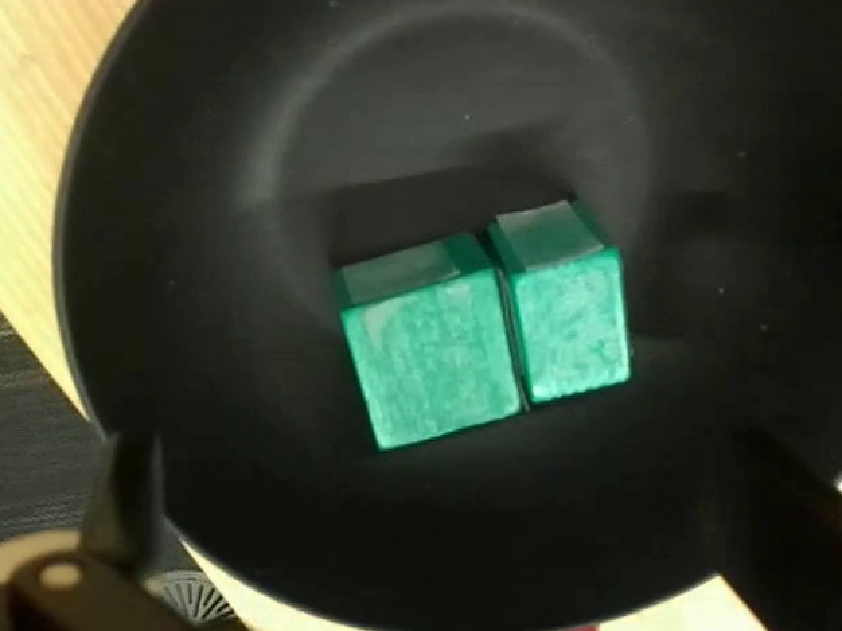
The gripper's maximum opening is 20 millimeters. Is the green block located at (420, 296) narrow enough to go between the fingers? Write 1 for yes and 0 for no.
0
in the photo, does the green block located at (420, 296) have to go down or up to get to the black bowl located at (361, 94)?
Up.
